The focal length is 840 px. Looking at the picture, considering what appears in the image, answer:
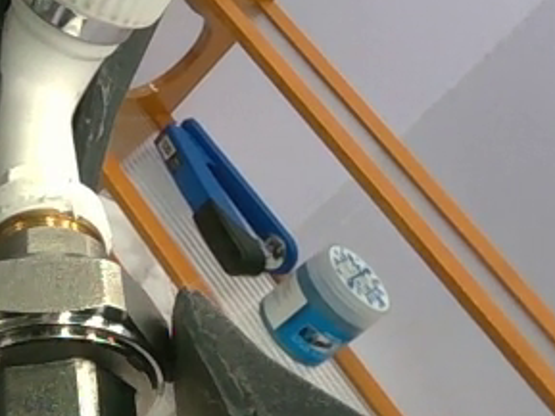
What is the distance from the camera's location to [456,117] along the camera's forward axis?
38.57 inches

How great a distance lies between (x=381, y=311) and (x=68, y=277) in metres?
0.50

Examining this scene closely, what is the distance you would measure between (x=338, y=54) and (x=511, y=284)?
0.38 metres

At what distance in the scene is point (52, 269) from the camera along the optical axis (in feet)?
0.43

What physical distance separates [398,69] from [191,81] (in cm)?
31.7

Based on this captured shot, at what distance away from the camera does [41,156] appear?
0.16m

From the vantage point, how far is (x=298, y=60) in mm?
660

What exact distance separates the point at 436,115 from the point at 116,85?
83.4cm

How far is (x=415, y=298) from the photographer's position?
3.048 feet

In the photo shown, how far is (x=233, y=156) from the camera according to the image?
989 millimetres

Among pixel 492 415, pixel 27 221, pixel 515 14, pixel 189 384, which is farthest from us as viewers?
pixel 515 14

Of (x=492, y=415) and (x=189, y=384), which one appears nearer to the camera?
(x=189, y=384)

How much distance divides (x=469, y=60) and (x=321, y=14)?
0.19m

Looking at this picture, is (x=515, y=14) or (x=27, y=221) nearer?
(x=27, y=221)

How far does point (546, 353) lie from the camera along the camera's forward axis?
0.60 metres

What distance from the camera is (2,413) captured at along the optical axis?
11.9 cm

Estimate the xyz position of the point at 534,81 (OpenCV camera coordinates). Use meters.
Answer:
(0.252, -0.129, 0.926)

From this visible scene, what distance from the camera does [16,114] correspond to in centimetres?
17.0

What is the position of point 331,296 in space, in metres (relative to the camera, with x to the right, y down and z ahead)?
(0.034, 0.061, 0.603)

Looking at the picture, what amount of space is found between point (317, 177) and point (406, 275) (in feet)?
0.56

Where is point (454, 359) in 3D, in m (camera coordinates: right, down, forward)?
(0.164, 0.147, 0.871)

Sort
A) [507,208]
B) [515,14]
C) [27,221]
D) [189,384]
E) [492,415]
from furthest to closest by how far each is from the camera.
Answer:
1. [515,14]
2. [507,208]
3. [492,415]
4. [27,221]
5. [189,384]
